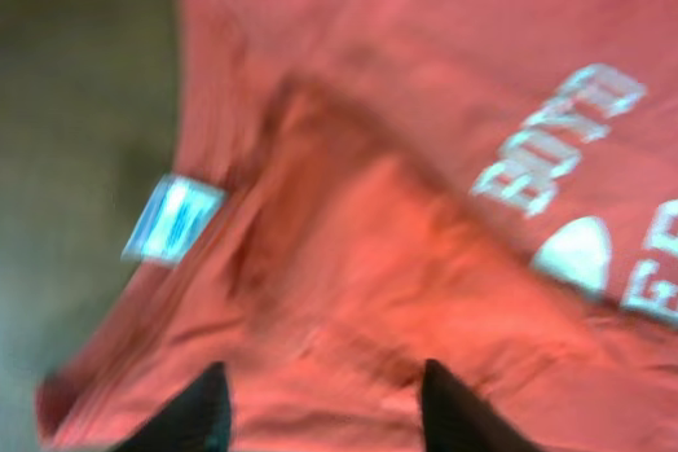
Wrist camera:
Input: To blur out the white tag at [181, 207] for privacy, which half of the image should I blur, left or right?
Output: left
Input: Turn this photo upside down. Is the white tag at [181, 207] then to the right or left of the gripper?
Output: right
